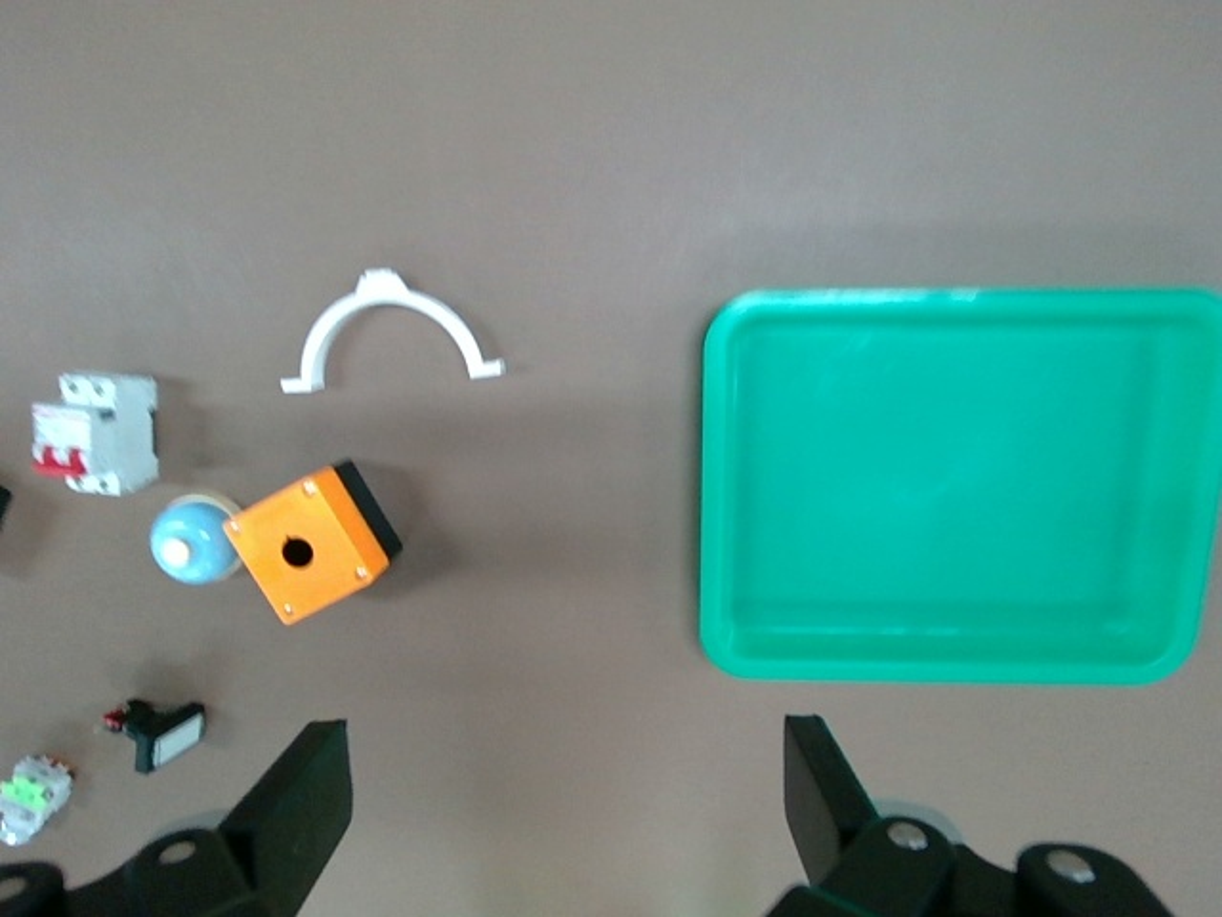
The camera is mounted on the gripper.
Does the right half of the photo contain more or less of the green tray @ column 961, row 482 than the left half? More.
If this photo were printed mirror-reversed across a two-page spread, which page would the green tray @ column 961, row 482 be on, left or right? Left.
